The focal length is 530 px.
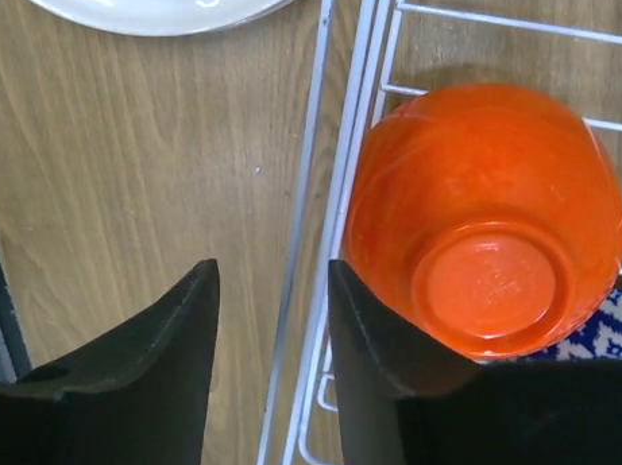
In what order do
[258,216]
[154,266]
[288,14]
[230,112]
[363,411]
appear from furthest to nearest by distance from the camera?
[154,266]
[258,216]
[230,112]
[288,14]
[363,411]

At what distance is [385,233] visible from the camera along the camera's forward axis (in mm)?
185

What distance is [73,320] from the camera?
30.6 cm

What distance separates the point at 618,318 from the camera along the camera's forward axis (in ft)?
0.714

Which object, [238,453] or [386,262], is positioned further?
[238,453]

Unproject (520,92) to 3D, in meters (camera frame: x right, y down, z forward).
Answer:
(0.077, -0.052, 0.194)

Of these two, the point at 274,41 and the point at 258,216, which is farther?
the point at 258,216

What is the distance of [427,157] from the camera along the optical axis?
176mm

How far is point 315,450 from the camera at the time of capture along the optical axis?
12.77 inches

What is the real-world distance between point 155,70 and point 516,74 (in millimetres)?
158

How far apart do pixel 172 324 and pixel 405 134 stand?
0.117 metres

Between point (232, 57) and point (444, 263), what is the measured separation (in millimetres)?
131

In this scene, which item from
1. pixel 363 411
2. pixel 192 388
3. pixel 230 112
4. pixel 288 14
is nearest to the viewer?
pixel 363 411

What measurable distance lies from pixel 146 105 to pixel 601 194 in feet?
0.630

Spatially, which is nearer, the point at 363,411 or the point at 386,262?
the point at 363,411

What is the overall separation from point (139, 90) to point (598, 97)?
201mm

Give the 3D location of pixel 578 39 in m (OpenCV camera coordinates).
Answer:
(0.107, -0.078, 0.210)

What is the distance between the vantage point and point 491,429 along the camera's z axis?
1.45 inches

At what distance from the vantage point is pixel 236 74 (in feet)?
0.764

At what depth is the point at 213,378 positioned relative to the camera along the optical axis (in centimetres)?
31.1

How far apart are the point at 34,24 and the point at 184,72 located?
0.074 m

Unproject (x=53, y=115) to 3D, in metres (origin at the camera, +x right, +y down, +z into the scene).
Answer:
(-0.127, -0.058, 0.252)

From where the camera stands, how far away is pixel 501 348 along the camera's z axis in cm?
18.0
